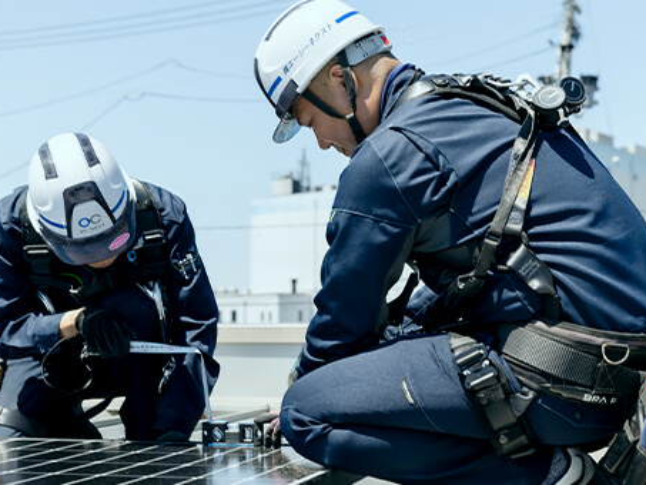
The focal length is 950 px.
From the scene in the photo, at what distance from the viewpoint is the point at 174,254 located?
399 cm

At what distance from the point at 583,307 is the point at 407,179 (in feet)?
1.78

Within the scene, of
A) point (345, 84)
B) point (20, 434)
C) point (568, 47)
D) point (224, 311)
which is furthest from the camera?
point (224, 311)

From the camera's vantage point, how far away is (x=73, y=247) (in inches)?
144

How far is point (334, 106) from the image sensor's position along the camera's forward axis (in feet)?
9.55

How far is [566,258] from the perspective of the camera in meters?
2.37

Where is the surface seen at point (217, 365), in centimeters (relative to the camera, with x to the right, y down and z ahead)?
(-45, 53, 406)

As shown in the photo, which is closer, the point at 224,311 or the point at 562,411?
the point at 562,411

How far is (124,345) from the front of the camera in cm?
363

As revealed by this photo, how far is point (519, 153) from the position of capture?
7.95 feet

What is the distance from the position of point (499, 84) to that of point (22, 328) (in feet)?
7.27

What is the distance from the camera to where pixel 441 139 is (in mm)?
2451

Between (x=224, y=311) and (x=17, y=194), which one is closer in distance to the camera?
(x=17, y=194)

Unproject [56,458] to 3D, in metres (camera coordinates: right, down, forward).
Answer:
(-0.83, 0.67, 2.95)

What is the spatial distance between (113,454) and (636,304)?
1.65 m

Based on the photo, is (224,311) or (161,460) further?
(224,311)

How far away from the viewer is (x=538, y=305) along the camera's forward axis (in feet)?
7.84

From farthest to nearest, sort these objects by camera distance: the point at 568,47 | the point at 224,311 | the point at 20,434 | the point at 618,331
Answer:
the point at 224,311 > the point at 568,47 > the point at 20,434 > the point at 618,331

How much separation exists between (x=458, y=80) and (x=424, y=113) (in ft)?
0.68

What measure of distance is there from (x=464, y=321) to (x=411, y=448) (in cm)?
37

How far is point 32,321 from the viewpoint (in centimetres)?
380

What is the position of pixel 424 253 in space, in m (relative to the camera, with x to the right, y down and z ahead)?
(0.27, 0.03, 2.58)

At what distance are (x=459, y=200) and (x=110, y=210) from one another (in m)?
1.70
